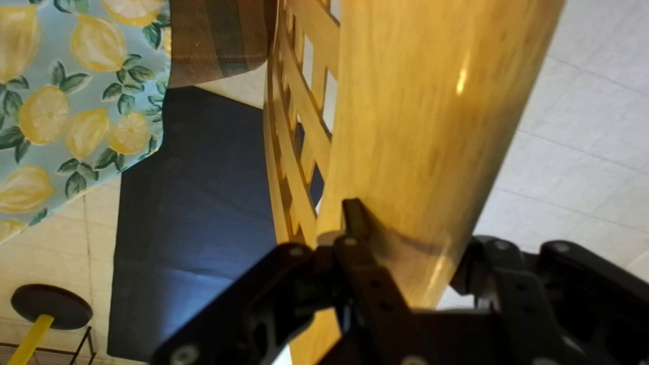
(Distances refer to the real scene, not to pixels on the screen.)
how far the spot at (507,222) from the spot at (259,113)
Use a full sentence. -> The segment joining the spot at (507,222) and the spot at (259,113) has a length of 100 cm.
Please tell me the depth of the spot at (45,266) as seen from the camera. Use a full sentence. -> Measured from the camera, the spot at (45,266) is 168 cm away.
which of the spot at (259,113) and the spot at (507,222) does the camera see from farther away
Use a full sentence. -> Of the spot at (259,113) and the spot at (507,222), the more remote from the camera is the spot at (507,222).
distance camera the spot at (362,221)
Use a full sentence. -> The camera sees the spot at (362,221) at a depth of 15 cm.
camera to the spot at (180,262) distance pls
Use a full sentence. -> Looking through the camera, the spot at (180,262) is about 161 cm away.
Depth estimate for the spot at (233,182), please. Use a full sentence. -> From the lens, the spot at (233,182) is about 136 cm away.
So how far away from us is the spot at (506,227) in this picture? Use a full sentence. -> Relative to the camera, the spot at (506,227) sits at a depth of 142 cm.
